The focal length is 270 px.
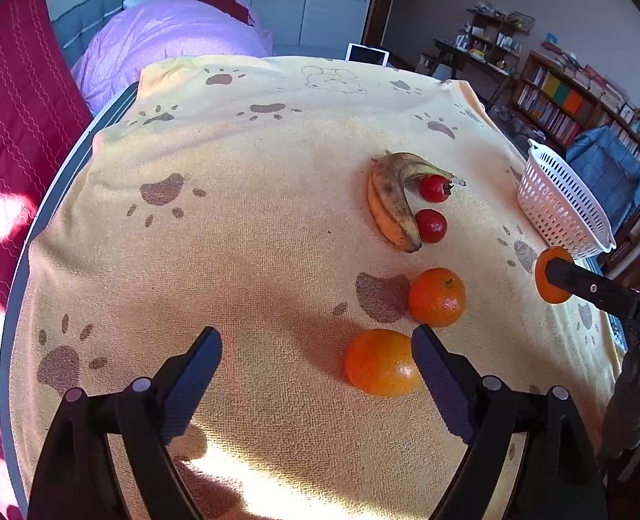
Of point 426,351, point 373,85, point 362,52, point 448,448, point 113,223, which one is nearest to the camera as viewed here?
point 426,351

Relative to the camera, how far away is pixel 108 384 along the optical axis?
11.1 centimetres

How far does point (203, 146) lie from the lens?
0.230m

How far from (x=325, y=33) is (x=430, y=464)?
3.986 m

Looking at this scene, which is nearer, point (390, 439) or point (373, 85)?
point (390, 439)

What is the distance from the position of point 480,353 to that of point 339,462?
0.411 ft

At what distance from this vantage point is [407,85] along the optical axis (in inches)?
16.61

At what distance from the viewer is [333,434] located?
126 mm

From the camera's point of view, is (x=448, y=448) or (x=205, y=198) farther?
(x=205, y=198)

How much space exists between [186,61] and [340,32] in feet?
11.709

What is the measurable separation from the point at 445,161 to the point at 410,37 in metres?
4.591

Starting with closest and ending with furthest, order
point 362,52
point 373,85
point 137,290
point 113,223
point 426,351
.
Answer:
point 426,351
point 137,290
point 113,223
point 373,85
point 362,52

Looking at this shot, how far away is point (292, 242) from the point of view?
193 millimetres

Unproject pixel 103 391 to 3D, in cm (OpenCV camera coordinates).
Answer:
(-12.9, 8.0, 10.8)

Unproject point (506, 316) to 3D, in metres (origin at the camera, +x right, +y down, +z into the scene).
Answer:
(0.159, 0.049, 0.187)

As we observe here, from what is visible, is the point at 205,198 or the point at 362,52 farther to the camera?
the point at 362,52

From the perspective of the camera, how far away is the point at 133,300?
0.481ft

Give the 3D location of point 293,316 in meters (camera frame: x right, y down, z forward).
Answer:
(-0.016, 0.035, 0.164)

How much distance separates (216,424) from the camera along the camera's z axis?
11.8 cm

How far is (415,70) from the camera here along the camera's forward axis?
3.095m

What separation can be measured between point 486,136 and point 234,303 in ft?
1.537

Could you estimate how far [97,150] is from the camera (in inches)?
8.05

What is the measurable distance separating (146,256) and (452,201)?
0.925ft
